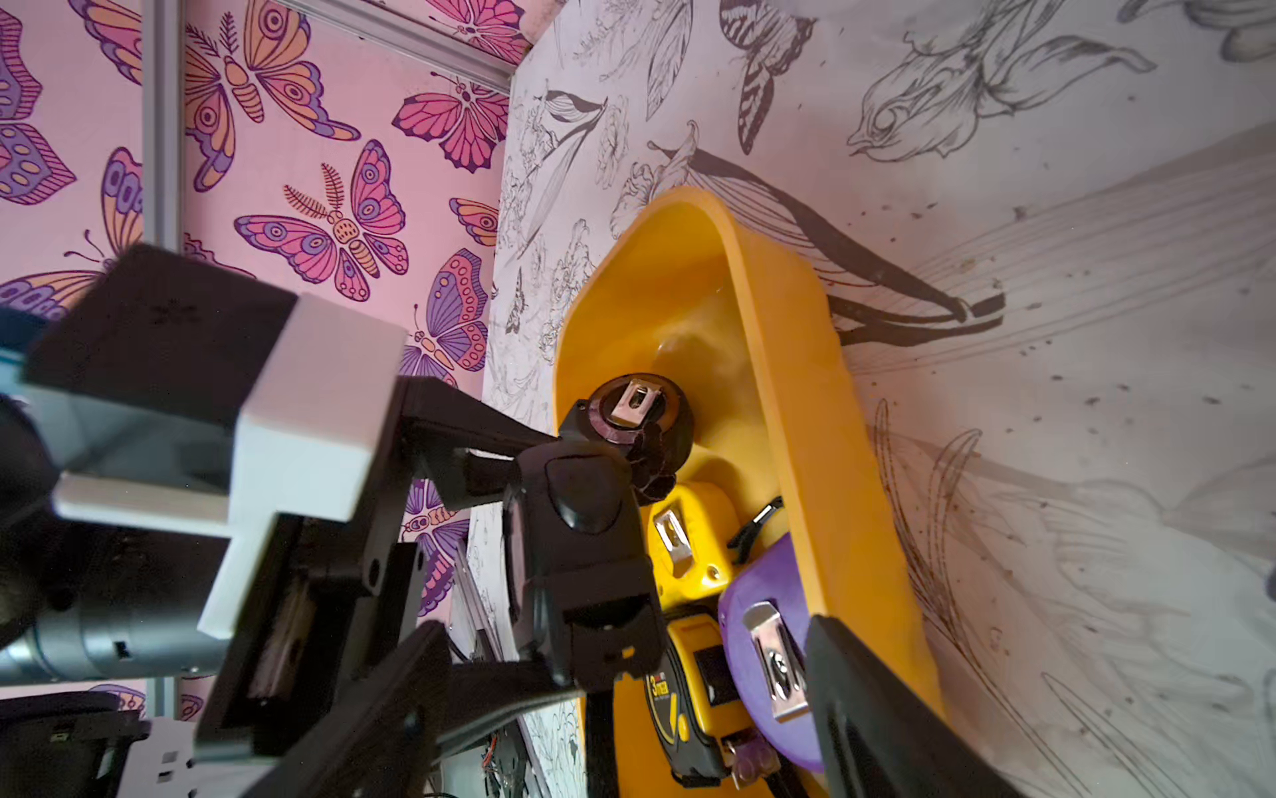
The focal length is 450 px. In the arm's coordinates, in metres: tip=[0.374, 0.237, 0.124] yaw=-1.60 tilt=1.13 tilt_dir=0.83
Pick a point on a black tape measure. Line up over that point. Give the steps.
Black tape measure: pixel (588, 498)
Going straight down, the gripper lands at: (898, 586)
Offset right in the image ≈ -0.029 m
Offset up in the image ≈ 0.028 m
Image right, in the arm's axes = (cos(yaw), sin(yaw)) = (cos(-1.60), sin(-1.60)) = (-0.029, -1.000)
Image up, in the arm's axes = (-sin(yaw), cos(yaw)) = (1.000, -0.029)
Move = offset right × image right + offset up × image up = -0.029 × (-0.029, -1.000) + 0.028 × (1.000, -0.029) = (0.029, 0.028) m
Target = tip + move = (0.374, 0.237) + (0.029, 0.028) = (0.403, 0.265) m
Distance to move = √(0.029² + 0.028²) = 0.040 m
Lined up already (within 0.02 m)? 0.040 ≥ 0.02, so no
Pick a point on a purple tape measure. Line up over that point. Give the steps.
Purple tape measure: pixel (746, 588)
Going straight down, the gripper lands at: (898, 586)
Offset right in the image ≈ -0.048 m
Offset up in the image ≈ -0.007 m
Image right, in the arm's axes = (cos(yaw), sin(yaw)) = (cos(-1.60), sin(-1.60)) = (-0.029, -1.000)
Image up, in the arm's axes = (-sin(yaw), cos(yaw)) = (1.000, -0.029)
Move = offset right × image right + offset up × image up = -0.048 × (-0.029, -1.000) + (-0.007) × (1.000, -0.029) = (-0.006, 0.048) m
Target = tip + move = (0.374, 0.237) + (-0.006, 0.048) = (0.368, 0.285) m
Distance to move = √((-0.006)² + 0.048²) = 0.048 m
Lined up already (within 0.02 m)? 0.048 ≥ 0.02, so no
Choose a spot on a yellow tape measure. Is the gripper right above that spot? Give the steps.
Yellow tape measure: pixel (690, 531)
Going straight down, the gripper lands at: (898, 586)
Offset right in the image ≈ -0.089 m
Offset up in the image ≈ 0.008 m
Image right, in the arm's axes = (cos(yaw), sin(yaw)) = (cos(-1.60), sin(-1.60)) = (-0.029, -1.000)
Image up, in the arm's axes = (-sin(yaw), cos(yaw)) = (1.000, -0.029)
Move = offset right × image right + offset up × image up = -0.089 × (-0.029, -1.000) + 0.008 × (1.000, -0.029) = (0.011, 0.089) m
Target = tip + move = (0.374, 0.237) + (0.011, 0.089) = (0.385, 0.326) m
Distance to move = √(0.011² + 0.089²) = 0.090 m
Lined up (within 0.02 m)? 0.090 ≥ 0.02, so no
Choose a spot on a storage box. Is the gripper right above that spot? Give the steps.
Storage box: pixel (794, 415)
Going straight down, the gripper lands at: (898, 586)
Offset right in the image ≈ 0.001 m
Offset up in the image ≈ 0.050 m
Image right, in the arm's axes = (cos(yaw), sin(yaw)) = (cos(-1.60), sin(-1.60)) = (-0.029, -1.000)
Image up, in the arm's axes = (-sin(yaw), cos(yaw)) = (1.000, -0.029)
Move = offset right × image right + offset up × image up = 0.001 × (-0.029, -1.000) + 0.050 × (1.000, -0.029) = (0.050, -0.002) m
Target = tip + move = (0.374, 0.237) + (0.050, -0.002) = (0.424, 0.235) m
Distance to move = √(0.050² + (-0.002)²) = 0.050 m
Lined up (within 0.02 m)? 0.050 ≥ 0.02, so no
